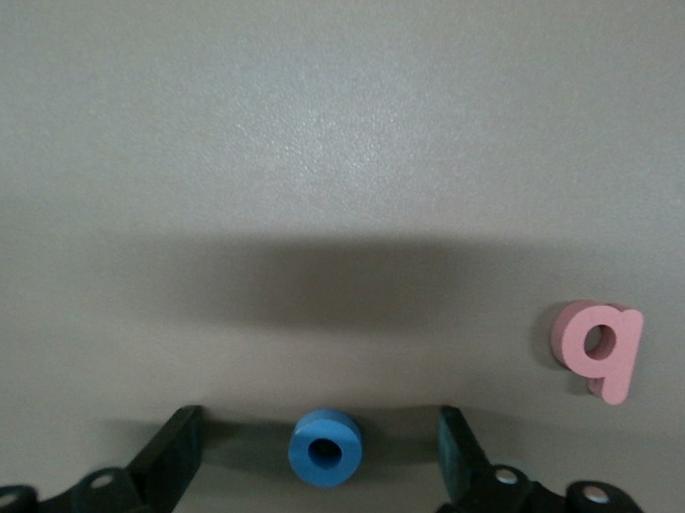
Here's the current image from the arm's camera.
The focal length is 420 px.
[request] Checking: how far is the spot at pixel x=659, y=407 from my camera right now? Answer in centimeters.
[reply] 14 centimeters
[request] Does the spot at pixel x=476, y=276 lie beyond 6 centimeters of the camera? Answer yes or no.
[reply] Yes
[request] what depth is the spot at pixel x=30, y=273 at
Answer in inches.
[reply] 6 inches
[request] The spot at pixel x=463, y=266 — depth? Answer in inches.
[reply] 5 inches
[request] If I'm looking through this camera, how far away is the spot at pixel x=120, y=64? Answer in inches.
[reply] 5 inches
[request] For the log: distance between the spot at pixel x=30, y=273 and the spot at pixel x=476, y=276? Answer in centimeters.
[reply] 15 centimeters
